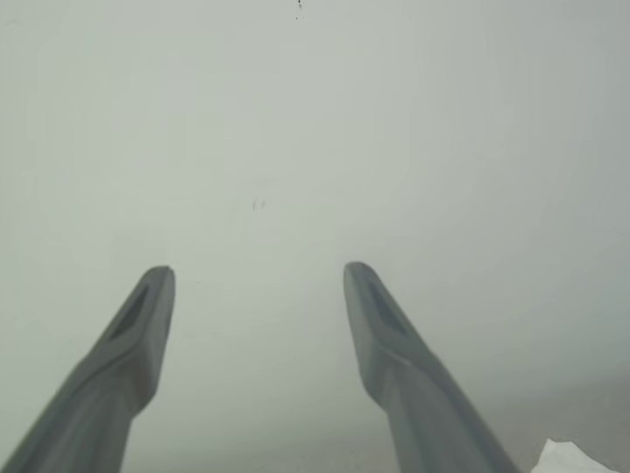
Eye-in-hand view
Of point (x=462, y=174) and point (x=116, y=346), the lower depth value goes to point (x=116, y=346).
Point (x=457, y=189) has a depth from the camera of 62.7 cm.
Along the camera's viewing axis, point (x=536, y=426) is 44.2 cm out.
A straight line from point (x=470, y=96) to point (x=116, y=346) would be 62.2 cm long.
